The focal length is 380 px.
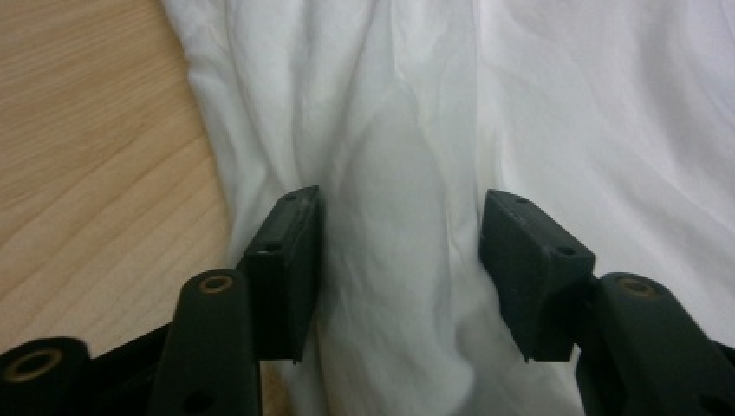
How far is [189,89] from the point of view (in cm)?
12.7

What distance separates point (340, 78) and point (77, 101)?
9.2 cm

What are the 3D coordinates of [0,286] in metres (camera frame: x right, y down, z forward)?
(-0.099, 0.021, 0.101)

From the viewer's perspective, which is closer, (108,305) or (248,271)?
(248,271)

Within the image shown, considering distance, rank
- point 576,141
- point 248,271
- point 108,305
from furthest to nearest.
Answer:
point 576,141, point 108,305, point 248,271

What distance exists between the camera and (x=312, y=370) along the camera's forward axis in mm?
86

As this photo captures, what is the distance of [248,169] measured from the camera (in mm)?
104

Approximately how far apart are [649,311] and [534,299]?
19 mm

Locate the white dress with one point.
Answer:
(399, 174)

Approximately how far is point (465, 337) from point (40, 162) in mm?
138

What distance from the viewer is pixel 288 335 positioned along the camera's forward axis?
2.93 inches

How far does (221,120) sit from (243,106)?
0.43 inches

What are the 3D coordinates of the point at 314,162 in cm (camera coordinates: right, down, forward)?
(-1.5, -1.3, 10.9)

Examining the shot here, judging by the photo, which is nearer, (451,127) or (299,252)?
(299,252)

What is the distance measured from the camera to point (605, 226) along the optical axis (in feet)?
0.376

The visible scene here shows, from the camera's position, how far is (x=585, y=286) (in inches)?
2.79

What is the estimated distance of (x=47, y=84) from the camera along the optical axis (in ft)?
0.432

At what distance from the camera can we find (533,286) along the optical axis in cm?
7.7
